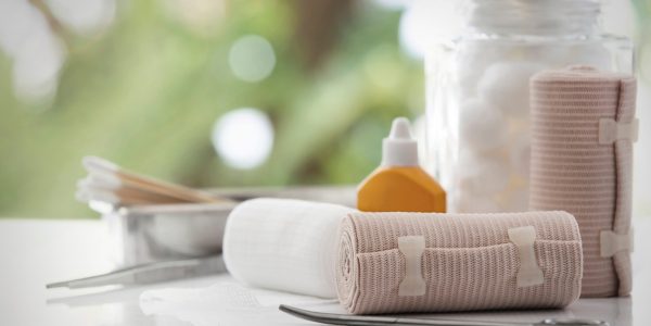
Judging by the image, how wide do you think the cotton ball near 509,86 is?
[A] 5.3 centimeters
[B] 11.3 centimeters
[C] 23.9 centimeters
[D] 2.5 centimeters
D

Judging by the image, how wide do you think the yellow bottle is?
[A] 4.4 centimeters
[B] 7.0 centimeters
A

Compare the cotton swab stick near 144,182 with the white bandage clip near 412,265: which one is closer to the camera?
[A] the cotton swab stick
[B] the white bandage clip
B

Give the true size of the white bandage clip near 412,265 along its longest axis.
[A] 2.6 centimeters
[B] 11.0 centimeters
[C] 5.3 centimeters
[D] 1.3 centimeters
A

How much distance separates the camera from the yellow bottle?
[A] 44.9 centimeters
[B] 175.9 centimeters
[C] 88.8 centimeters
C

